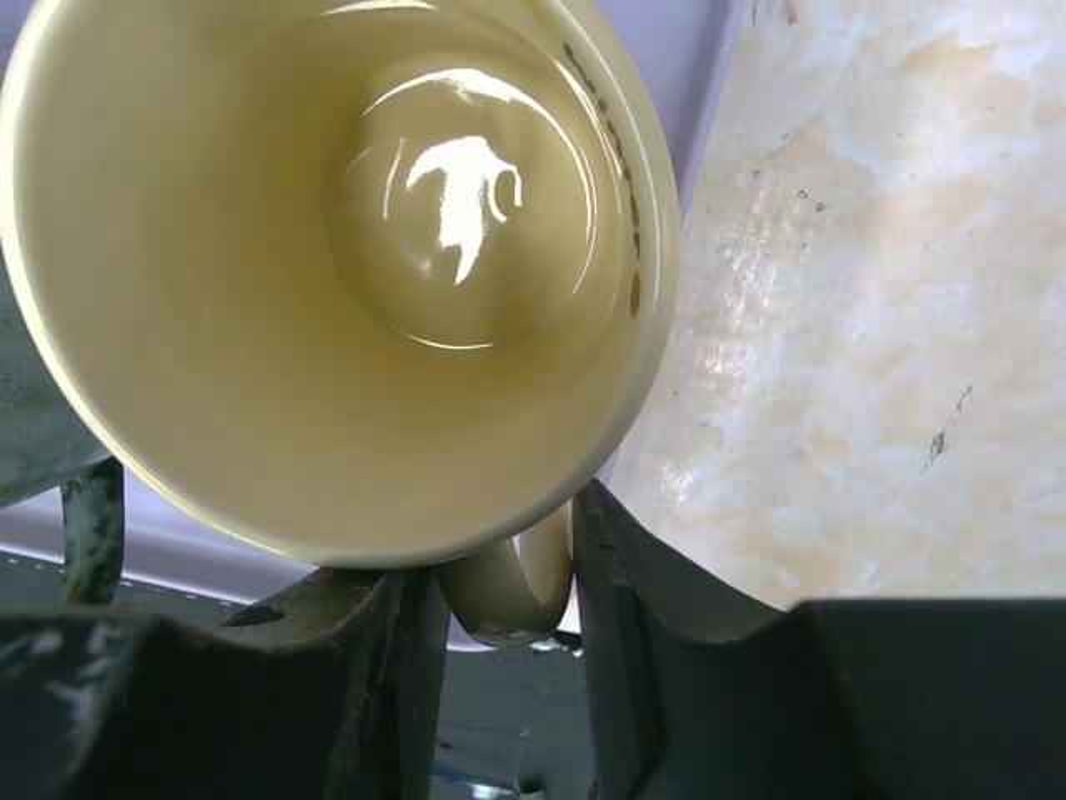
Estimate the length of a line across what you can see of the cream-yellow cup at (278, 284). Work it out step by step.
Actual span ≈ 8.1 cm
Endpoints: (14, 284), (675, 284)
Apparent span = 675 - 14 = 661 px
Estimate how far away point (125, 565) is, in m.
0.205
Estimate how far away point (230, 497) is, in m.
0.087
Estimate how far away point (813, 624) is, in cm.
3.6
